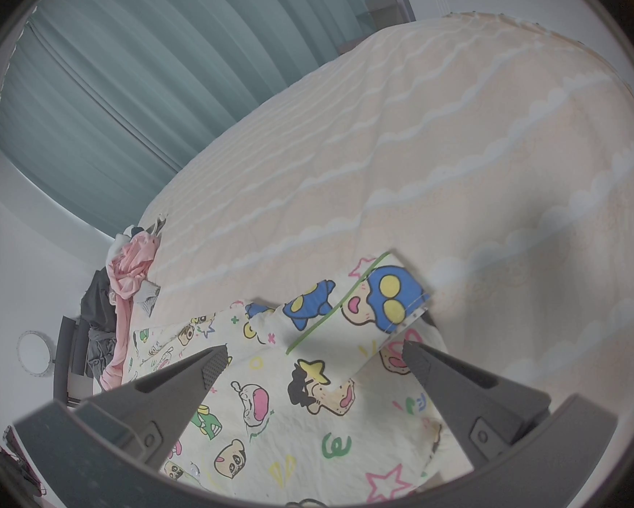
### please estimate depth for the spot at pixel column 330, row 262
Approximately 6.5 inches.

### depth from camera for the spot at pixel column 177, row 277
Approximately 11.9 inches.

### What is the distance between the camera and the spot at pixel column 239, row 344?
Approximately 6.5 inches.

